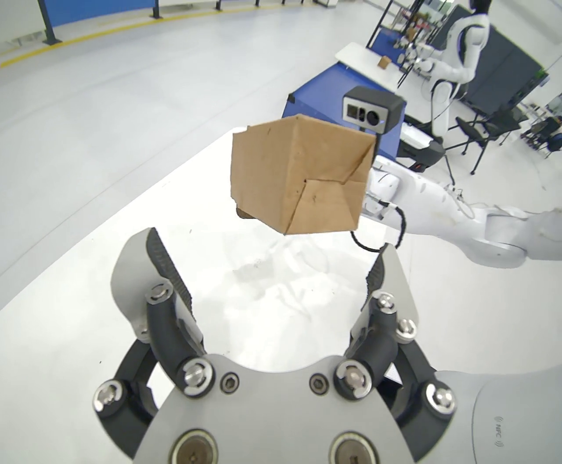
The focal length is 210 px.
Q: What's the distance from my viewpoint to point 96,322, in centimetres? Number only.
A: 34.0
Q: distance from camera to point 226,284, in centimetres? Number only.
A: 43.6
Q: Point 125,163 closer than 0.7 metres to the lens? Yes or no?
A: no
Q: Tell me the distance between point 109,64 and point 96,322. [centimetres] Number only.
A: 263.3
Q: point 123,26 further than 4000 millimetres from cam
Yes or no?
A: no
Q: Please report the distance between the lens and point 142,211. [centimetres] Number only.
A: 46.3
